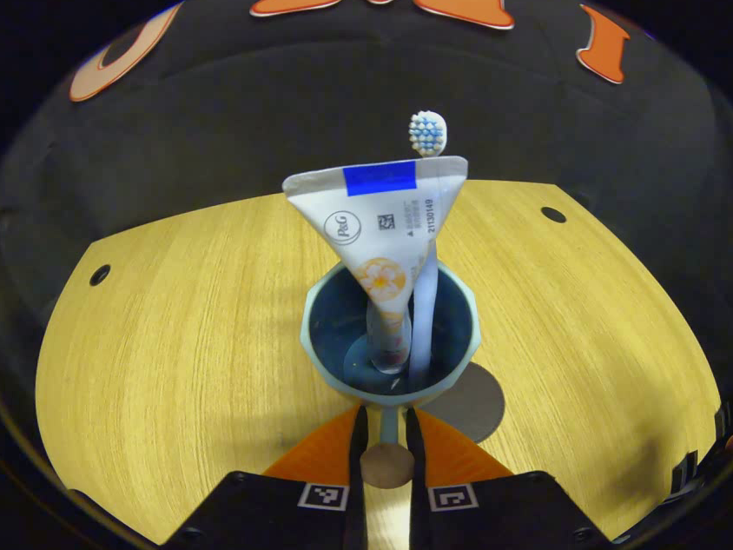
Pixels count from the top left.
Quick one: depth of the point at (179, 436)?
[a] 0.07 m [b] 0.16 m [c] 0.10 m
b
Checking: how far is the cup at (348, 342) from my camera right now?
[a] 0.11 m [b] 0.19 m
b
Give an estimate of the distance between the cup at (348, 342) and the coaster at (472, 403).
[a] 0.18 m [b] 0.08 m [c] 0.27 m [d] 0.12 m
d
Is the coaster at (472, 403) nearer than 0.4 m to the camera or not?
[a] No [b] Yes
b
Which one is farther, camera-wise: the point at (221, 242) or the point at (423, 460)?
[a] the point at (423, 460) [b] the point at (221, 242)
b
